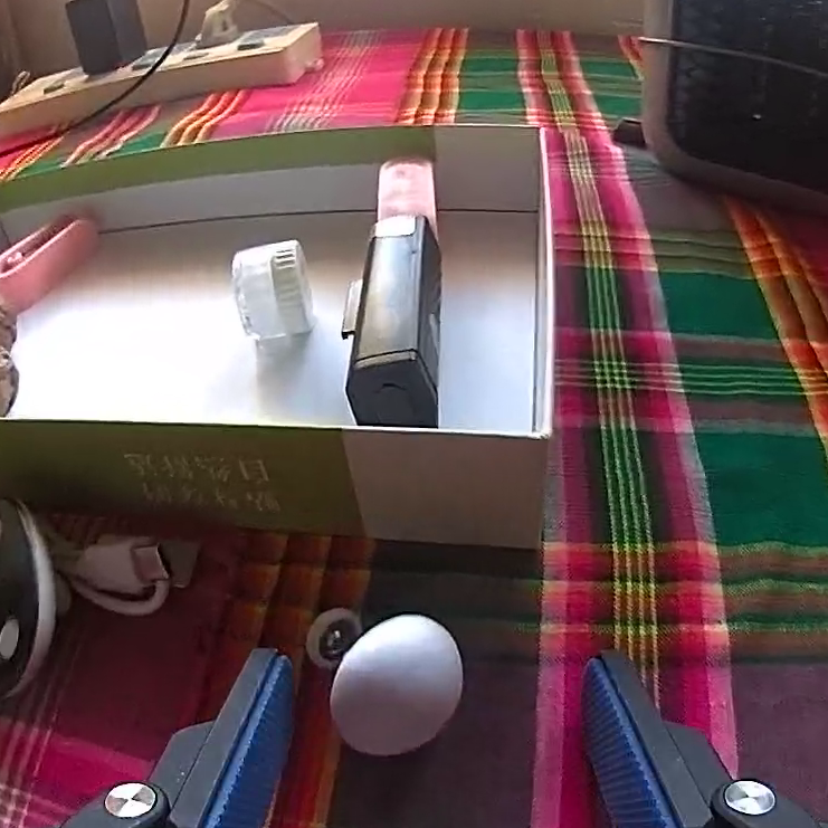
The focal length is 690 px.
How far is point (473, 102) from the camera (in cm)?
32.7
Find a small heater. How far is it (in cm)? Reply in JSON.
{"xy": [793, 12], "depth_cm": 17.5}
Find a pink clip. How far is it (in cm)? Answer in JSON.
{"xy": [43, 259], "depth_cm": 22.2}
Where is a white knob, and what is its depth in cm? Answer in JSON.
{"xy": [396, 688], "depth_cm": 10.9}
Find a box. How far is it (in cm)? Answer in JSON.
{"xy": [130, 335], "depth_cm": 20.6}
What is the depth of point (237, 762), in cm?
8.5
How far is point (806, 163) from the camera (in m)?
0.213
